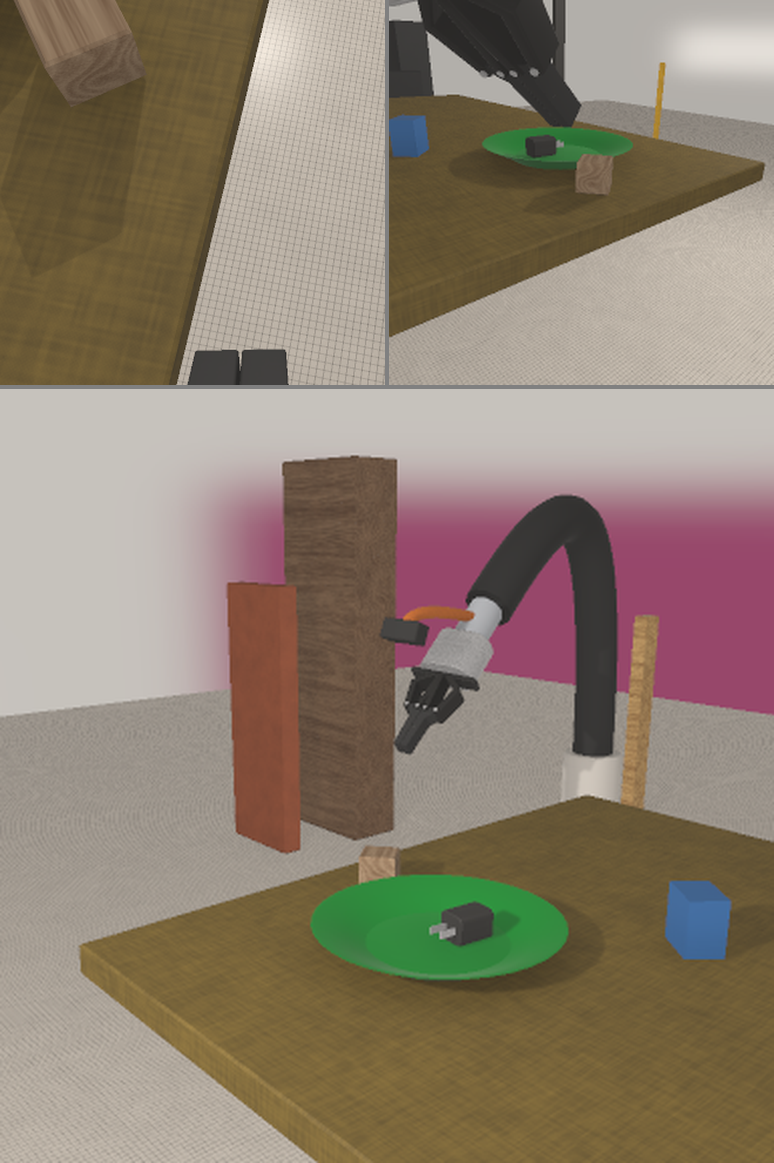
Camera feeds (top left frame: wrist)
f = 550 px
Compute the depth difference, pixel [363, 46] minus pixel [106, 345]. Answer in cm. Tell me briefly. -> Roughly 72.4 cm.
How big is the depth gap between pixel [333, 372] and the block at [81, 35] (cm)? Answer in a sentence. -> It's 56.4 cm farther away.
Let me know the depth of pixel [17, 287]. Answer in cm. Answer in a sentence. -> Pixel [17, 287] sits about 23.5 cm away.
What's the distance between the block at [81, 35] and pixel [363, 46] (cm)? Tell me briefly. -> ~82.8 cm
